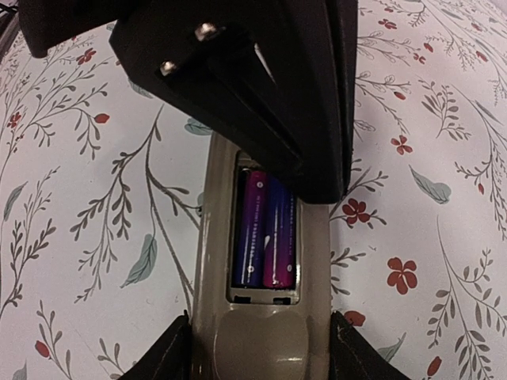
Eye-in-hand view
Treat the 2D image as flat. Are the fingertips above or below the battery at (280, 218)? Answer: below
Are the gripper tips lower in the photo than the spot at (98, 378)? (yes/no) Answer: no
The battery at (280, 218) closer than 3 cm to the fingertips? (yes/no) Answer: no
